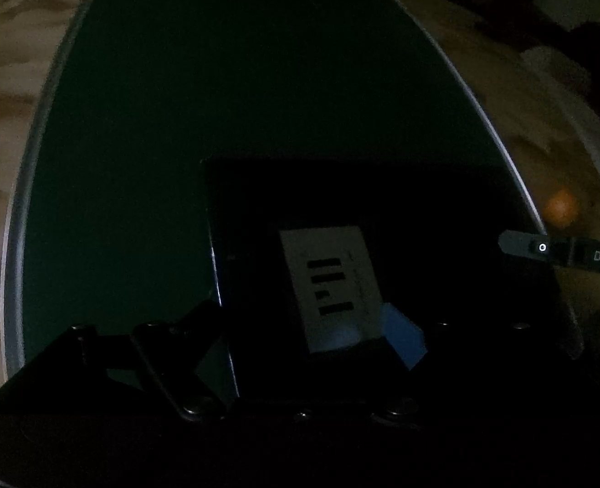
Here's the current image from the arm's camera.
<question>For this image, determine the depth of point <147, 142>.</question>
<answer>~9.8 inches</answer>
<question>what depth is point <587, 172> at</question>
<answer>~21.4 inches</answer>
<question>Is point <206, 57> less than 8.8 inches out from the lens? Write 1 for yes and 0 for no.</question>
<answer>0</answer>
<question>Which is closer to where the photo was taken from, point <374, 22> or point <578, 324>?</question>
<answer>point <578, 324></answer>
